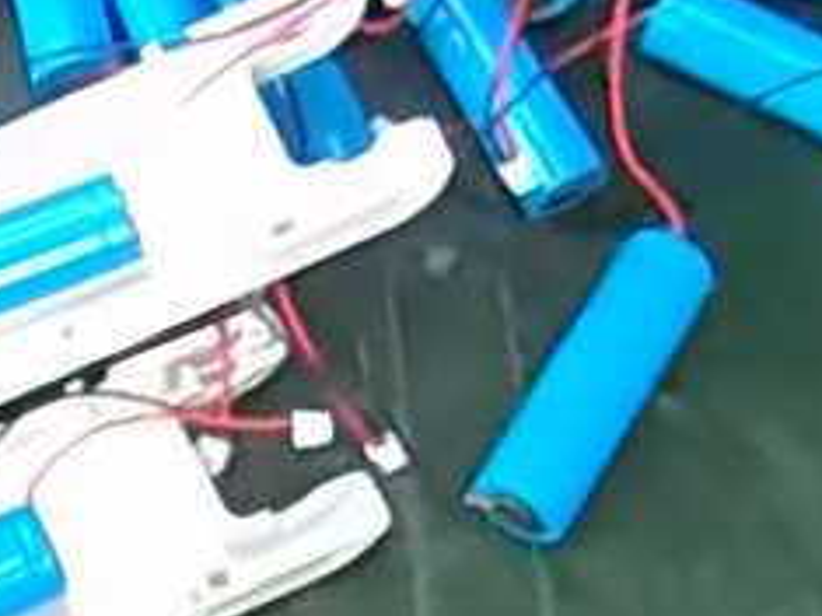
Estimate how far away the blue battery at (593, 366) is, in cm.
30.8
